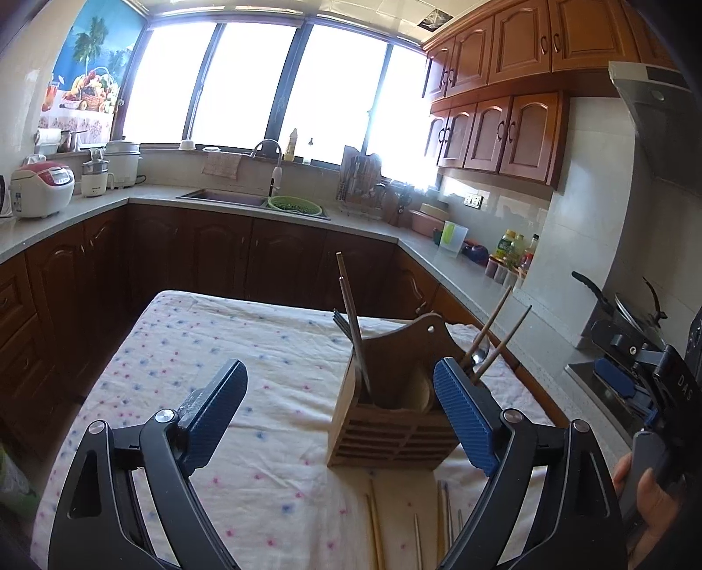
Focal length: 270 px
Q: Please give distance of the wooden utensil holder at pixel (395, 417) from pixel (431, 282). Tell me briefly. Write "n/a" for anything that's not in the picture.
A: Somewhere around 828 mm.
Q: So is pixel (267, 87) further from the camera than 1000 mm, would you say? Reply YES or NO.
A: YES
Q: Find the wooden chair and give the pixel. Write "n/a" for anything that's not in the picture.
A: n/a
Q: Locate the cloth-covered table with one point. Write "n/a" for anything that's not in the picture.
A: (198, 351)
